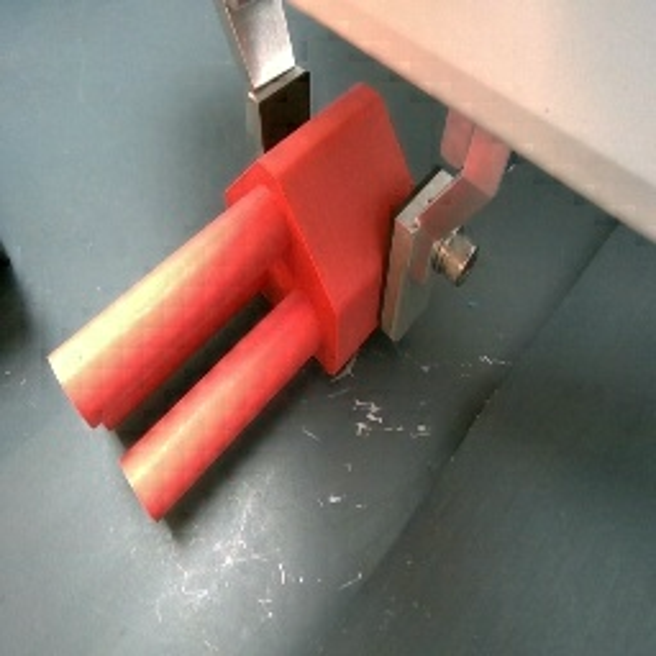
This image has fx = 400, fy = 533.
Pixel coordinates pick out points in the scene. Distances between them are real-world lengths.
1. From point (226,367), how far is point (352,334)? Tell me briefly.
The distance is about 41 millimetres.
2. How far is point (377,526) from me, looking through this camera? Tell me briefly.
About 121 millimetres.
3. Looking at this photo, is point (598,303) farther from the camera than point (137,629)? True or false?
true
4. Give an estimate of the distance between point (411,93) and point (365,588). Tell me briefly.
176 millimetres or so.
